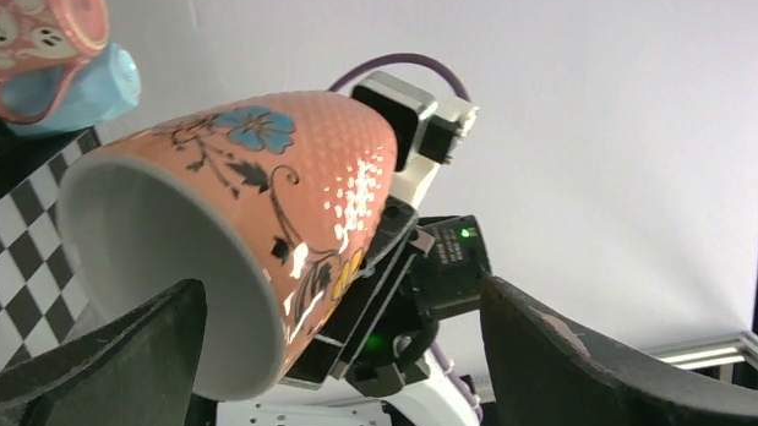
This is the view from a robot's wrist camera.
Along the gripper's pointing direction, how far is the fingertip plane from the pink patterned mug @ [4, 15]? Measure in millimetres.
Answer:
285 millimetres
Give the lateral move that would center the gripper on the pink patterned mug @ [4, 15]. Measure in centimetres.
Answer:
left: 24.9 centimetres
